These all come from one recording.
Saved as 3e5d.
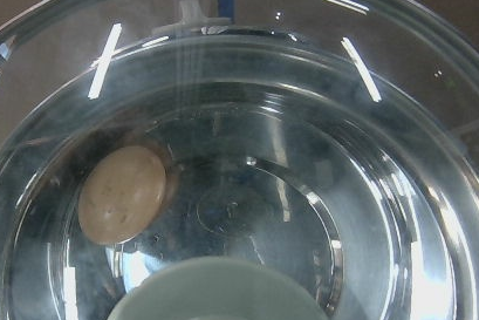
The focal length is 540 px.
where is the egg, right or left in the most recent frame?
Left.
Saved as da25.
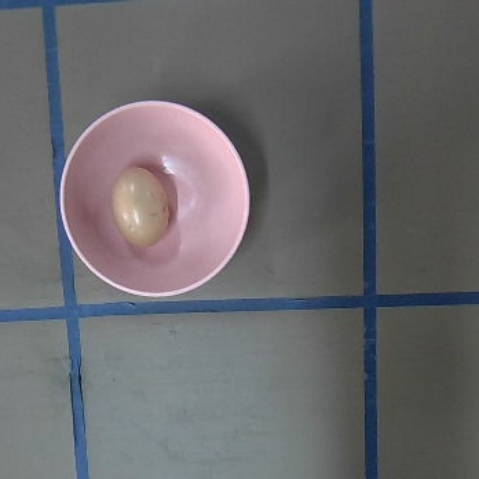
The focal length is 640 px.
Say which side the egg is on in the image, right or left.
Left.
